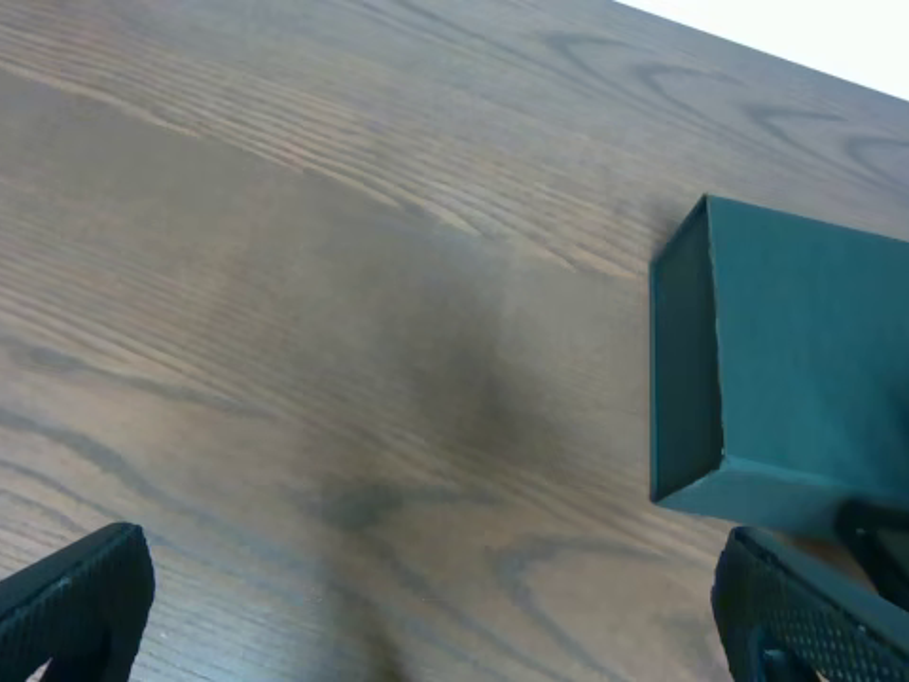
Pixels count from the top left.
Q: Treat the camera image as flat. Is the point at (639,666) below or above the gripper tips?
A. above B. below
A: B.
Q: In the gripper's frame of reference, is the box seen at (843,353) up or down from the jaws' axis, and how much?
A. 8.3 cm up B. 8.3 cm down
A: B.
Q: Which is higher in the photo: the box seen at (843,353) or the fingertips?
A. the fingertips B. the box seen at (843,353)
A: B.
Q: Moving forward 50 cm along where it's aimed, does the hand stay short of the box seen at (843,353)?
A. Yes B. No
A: B.
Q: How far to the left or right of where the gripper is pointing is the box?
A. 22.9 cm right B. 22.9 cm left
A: A.
